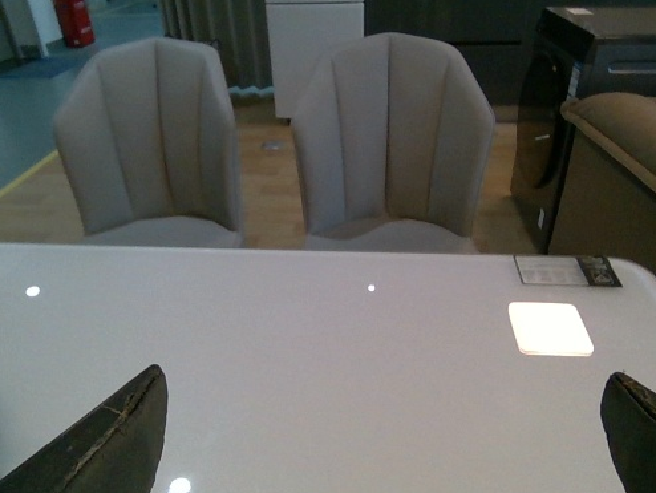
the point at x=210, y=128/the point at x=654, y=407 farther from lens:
the point at x=210, y=128
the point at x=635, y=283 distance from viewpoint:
0.734 metres
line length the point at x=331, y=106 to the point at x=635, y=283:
0.696 metres
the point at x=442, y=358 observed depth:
0.617 metres
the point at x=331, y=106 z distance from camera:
1.154 metres
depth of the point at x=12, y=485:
0.068 metres
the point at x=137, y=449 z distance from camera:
0.086 metres
